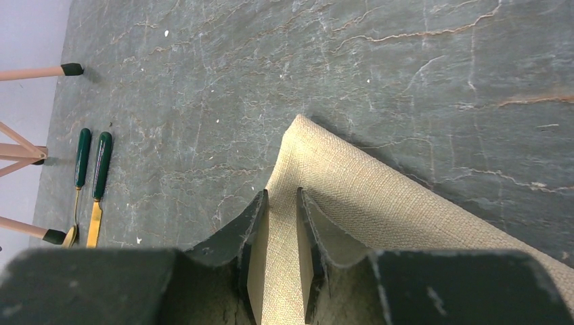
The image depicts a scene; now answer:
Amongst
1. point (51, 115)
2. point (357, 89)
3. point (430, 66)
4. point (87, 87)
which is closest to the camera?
point (430, 66)

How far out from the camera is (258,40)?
0.632 feet

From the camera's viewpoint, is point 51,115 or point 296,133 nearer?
point 296,133

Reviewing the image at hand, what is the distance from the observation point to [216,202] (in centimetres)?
20.6

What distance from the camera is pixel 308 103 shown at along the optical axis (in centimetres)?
16.1

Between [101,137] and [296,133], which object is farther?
[101,137]

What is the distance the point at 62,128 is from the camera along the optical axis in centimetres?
52.5

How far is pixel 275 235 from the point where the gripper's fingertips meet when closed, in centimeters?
2.5

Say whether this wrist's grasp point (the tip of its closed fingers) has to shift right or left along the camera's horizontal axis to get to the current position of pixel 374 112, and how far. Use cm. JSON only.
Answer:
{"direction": "right", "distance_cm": 4.3}

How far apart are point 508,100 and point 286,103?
0.344ft

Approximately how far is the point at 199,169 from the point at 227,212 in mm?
48

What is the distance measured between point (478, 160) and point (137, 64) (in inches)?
13.31

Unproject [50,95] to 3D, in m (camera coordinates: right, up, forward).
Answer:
(-0.517, 0.149, 0.638)

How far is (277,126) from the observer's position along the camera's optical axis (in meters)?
0.175

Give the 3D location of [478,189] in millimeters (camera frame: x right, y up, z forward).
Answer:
(70, -9, 106)

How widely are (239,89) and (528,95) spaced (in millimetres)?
156

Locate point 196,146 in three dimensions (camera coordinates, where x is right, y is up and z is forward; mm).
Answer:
(-70, 13, 229)

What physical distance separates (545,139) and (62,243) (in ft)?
1.791

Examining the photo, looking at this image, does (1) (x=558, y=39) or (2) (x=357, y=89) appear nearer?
(1) (x=558, y=39)

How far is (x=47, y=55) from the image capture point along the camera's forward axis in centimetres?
58.7

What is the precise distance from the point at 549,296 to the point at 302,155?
0.410 ft

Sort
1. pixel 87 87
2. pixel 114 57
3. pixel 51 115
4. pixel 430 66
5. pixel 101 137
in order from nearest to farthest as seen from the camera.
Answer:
pixel 430 66, pixel 101 137, pixel 114 57, pixel 87 87, pixel 51 115

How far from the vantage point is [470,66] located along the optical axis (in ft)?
0.365

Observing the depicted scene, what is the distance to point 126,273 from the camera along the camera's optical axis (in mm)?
33

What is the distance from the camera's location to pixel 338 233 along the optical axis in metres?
0.091

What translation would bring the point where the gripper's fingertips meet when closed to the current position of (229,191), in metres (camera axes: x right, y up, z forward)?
(-0.036, -0.002, 0.048)

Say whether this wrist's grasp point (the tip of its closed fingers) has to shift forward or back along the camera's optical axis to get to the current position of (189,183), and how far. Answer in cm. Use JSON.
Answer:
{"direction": "forward", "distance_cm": 8.2}
